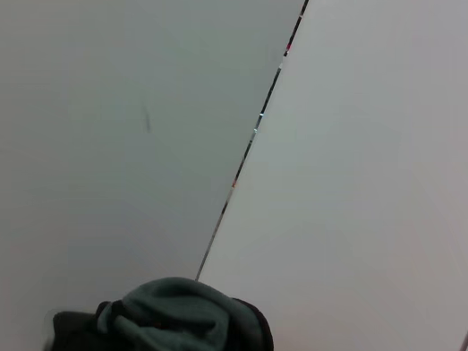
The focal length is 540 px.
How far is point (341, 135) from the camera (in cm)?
65.7
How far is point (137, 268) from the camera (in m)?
0.756
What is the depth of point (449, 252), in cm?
51.1
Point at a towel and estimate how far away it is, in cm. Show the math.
Location: (172, 322)
Edges: (53, 320), (266, 320)
Size in the image = 266 − 53 = 213 px
Actual size ≈ 22.0 cm
Depth = focal length × actual size ÷ size in the image = 540 × 22.0 ÷ 213 = 55.8 cm
